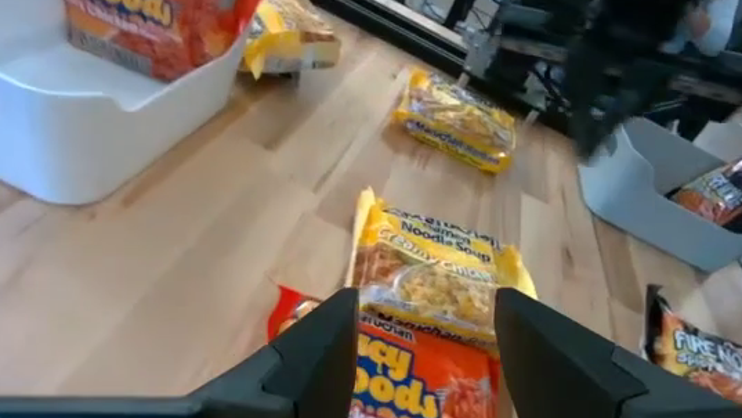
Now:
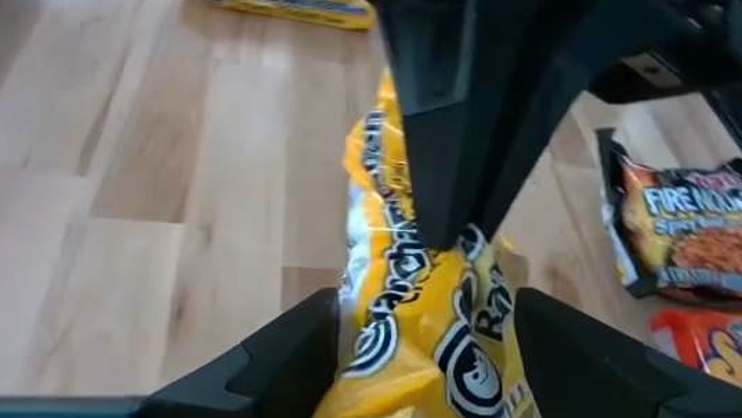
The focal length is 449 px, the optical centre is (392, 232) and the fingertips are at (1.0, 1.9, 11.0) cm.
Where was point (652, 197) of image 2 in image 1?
[680, 337]
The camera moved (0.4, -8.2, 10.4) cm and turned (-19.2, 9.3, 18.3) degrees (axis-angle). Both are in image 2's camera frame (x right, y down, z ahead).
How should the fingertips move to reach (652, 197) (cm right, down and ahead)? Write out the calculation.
Match in image 1: (680, 337)
Lens distortion: small
Without the rotation = (680, 337) rotated by (19.2, -9.3, -18.3) degrees = (583, 107)
Parallax in y = 107 - 197 = -90 px
Pixels from centre = 107 - 232 = -125 px
Depth = (focal length * move down - pixels from centre * move ahead) / parallax = (449 * (-8.2) - (-125) * 10.4) / (-90) = (-3681.8 - (-1300)) / (-90) = -2381.8 / (-90) = 26.5 cm
Right of the camera: about 15.6 cm
Down from the camera: about -2.1 cm
Offset = (right, down, depth) - fingertips = (15.6, -2.1, 26.5) - (1.0, 1.9, 11.0) = (14.6, -4.0, 15.5) cm
Would the fingertips close on that exact spot? no
